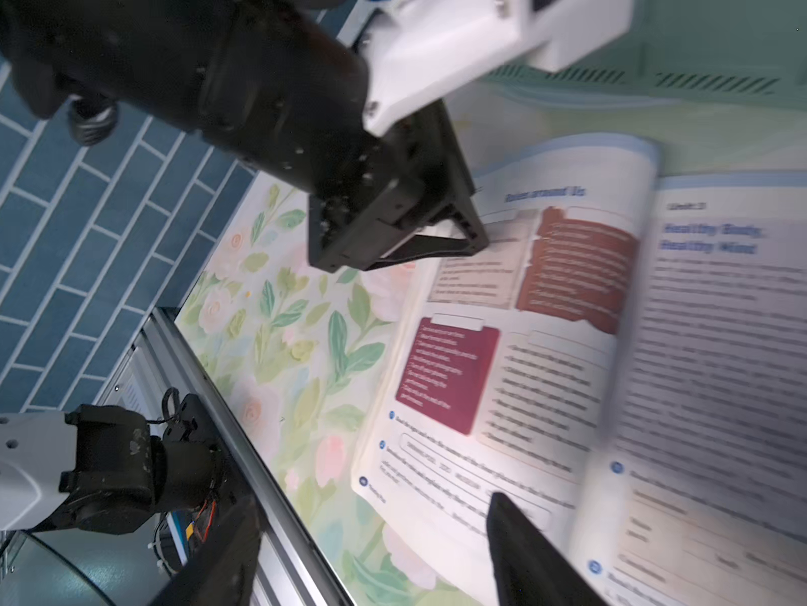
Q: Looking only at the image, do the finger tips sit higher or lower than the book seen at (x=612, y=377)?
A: In the image, the finger tips appear lower than the book seen at (x=612, y=377).
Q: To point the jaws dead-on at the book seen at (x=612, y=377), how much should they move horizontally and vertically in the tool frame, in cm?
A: Move 15.1 centimeters to the right and 3.8 centimeters down.
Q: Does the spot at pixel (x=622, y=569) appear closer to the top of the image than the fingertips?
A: No.
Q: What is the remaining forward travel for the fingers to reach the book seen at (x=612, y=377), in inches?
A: 4.1 inches forward.
